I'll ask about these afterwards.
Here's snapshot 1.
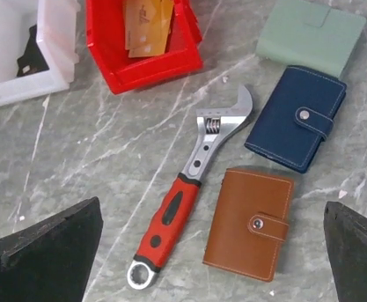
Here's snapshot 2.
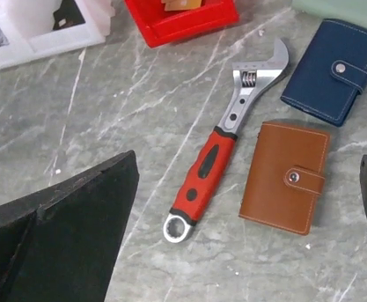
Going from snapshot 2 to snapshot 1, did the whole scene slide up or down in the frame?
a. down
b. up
a.
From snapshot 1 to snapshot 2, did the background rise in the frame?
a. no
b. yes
b.
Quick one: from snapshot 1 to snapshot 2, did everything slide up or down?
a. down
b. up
b.
